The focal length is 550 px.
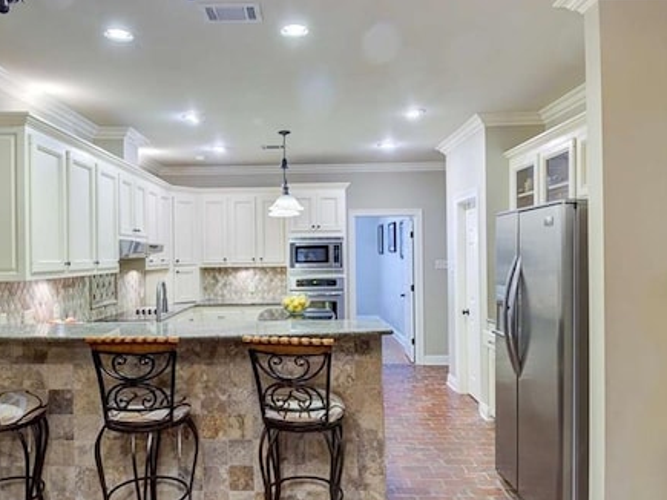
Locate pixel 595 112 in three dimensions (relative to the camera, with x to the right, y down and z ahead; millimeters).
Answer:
(1231, -648, 2697)

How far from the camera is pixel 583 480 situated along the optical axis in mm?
2827

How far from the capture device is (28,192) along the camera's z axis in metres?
3.19

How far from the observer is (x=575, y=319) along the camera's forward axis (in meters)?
2.80

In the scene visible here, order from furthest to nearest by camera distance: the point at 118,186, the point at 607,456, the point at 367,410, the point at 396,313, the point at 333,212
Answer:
1. the point at 396,313
2. the point at 333,212
3. the point at 118,186
4. the point at 367,410
5. the point at 607,456

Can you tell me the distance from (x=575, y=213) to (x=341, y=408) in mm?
1525

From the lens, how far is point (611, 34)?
264 centimetres

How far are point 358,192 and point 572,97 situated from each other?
3468 mm

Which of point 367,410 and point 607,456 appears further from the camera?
point 367,410

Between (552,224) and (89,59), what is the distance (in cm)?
282

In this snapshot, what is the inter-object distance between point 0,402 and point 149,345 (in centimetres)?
98

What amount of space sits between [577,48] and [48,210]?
3449mm

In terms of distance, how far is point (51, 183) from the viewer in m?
3.49

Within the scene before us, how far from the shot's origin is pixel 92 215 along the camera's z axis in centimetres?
408

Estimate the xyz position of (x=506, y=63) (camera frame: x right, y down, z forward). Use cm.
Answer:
(111, -120, 364)

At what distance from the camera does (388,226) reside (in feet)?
30.6

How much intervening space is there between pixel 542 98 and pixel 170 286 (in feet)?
14.4

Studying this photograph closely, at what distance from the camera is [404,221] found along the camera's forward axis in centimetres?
810

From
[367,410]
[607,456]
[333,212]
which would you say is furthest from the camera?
[333,212]

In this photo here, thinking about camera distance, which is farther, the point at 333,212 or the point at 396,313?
the point at 396,313

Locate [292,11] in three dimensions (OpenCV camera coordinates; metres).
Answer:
(-0.21, -1.19, 2.72)

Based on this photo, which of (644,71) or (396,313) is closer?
(644,71)

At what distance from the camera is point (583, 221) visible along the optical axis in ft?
9.23
